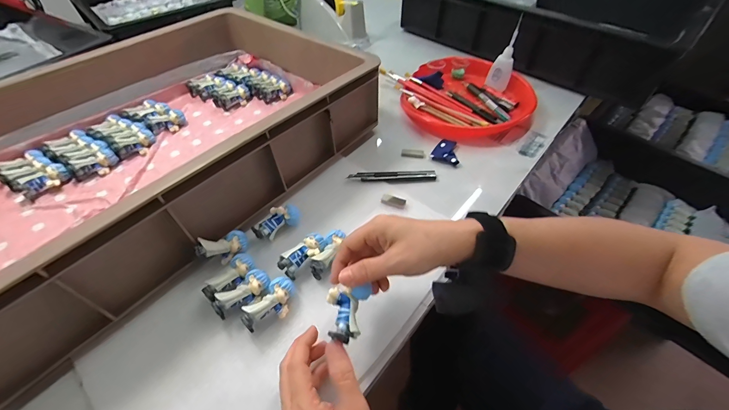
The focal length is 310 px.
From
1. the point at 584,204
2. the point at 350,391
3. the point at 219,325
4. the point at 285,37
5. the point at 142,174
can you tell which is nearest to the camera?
the point at 350,391

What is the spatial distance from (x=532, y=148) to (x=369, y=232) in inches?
15.29

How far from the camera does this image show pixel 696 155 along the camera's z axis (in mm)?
814

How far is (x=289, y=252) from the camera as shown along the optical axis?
1.200 feet

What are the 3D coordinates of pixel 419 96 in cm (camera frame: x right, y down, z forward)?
(10.7, -21.1, 60.6)

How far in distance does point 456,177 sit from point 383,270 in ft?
0.887

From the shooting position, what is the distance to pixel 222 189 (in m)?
0.391

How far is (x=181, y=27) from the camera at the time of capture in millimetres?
617

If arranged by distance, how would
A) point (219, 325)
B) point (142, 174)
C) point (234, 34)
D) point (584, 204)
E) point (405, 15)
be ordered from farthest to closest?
point (405, 15) > point (584, 204) > point (234, 34) > point (142, 174) > point (219, 325)

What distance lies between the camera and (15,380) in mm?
283

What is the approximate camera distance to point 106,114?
0.550 m

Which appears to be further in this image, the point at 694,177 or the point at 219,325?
the point at 694,177

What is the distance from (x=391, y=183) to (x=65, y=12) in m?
1.336

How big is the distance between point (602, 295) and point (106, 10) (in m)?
1.249

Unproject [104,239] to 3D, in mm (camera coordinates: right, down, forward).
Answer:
(-242, 33, 290)

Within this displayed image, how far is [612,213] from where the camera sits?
73.3cm

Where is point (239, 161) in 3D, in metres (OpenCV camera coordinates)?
(-0.154, -0.054, 0.383)

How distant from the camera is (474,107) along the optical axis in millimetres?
586

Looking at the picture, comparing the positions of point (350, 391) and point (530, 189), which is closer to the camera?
point (350, 391)

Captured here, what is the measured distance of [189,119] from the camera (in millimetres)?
582

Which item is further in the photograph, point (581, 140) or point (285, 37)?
point (581, 140)

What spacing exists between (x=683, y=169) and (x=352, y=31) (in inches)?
31.73

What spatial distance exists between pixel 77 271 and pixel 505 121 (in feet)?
2.077
